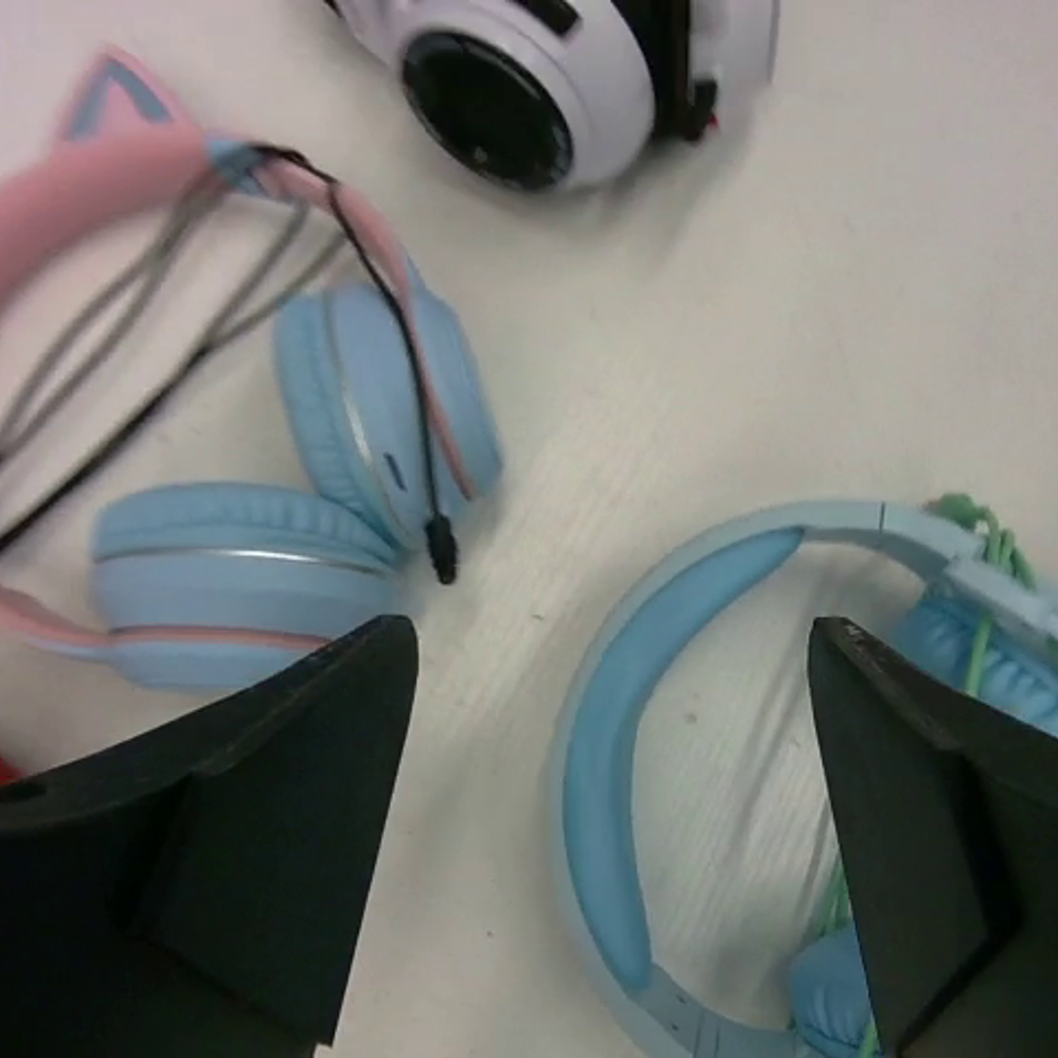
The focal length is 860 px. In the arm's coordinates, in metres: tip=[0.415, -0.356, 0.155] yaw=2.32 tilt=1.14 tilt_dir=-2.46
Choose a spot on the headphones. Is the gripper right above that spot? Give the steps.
Headphones: pixel (223, 583)
Going straight down, the gripper lands at: (577, 688)
Offset right in the picture ~ -0.093 m
Offset up in the picture ~ 0.024 m
Picture right, in the arm's axes = (cos(yaw), sin(yaw)) = (cos(2.32), sin(2.32)) = (-0.681, 0.732)
Picture up, in the arm's axes = (-sin(yaw), cos(yaw)) = (-0.732, -0.681)
Move = offset right * picture right + offset up * picture up = -0.093 * (-0.681, 0.732) + 0.024 * (-0.732, -0.681) = (0.046, -0.084) m
Target = tip + move = (0.415, -0.356) + (0.046, -0.084) = (0.461, -0.440) m
Length of the move = sqrt(0.046**2 + (-0.084)**2) = 0.096 m
Lined up (within 0.02 m)? 0.096 >= 0.02, so no
